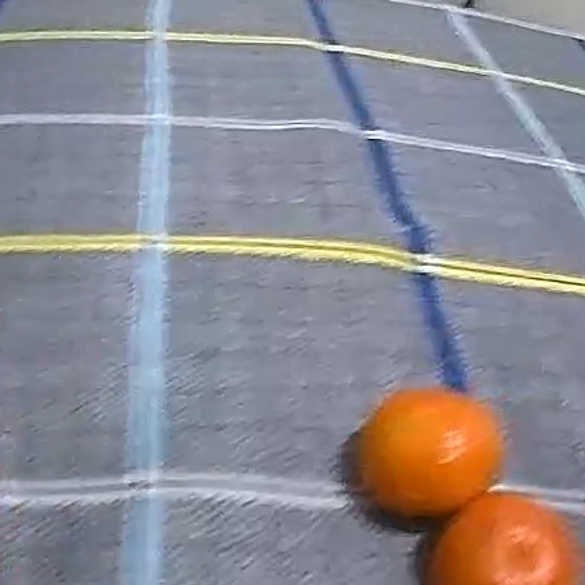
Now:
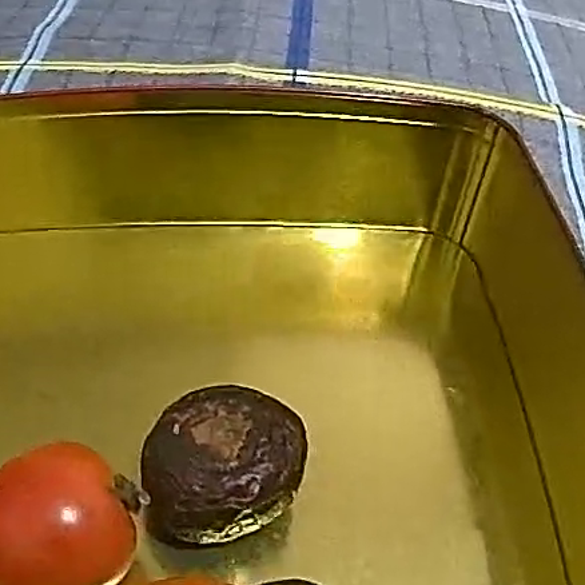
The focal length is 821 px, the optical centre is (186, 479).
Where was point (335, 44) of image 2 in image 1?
out of view
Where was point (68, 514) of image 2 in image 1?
out of view
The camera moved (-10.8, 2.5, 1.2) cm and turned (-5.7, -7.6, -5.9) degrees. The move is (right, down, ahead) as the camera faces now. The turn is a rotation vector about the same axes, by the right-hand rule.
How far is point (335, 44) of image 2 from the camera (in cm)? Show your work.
In image 1: out of view, so can't triangulate
Depth ≈ 29.5 cm
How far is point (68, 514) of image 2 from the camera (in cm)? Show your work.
In image 1: out of view, so can't triangulate
Depth ≈ 15.3 cm
